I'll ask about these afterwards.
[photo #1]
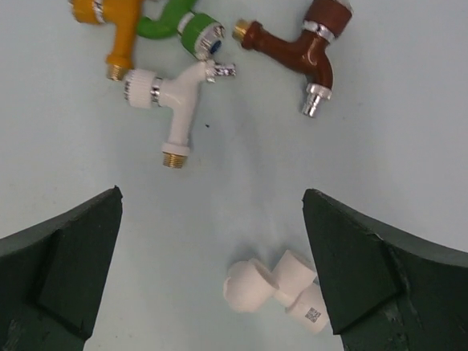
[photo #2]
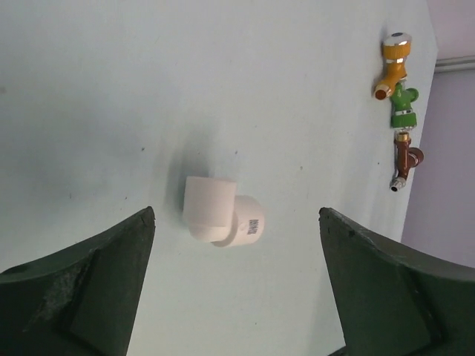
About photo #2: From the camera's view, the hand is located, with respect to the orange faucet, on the left.
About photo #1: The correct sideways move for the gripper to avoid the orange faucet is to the right.
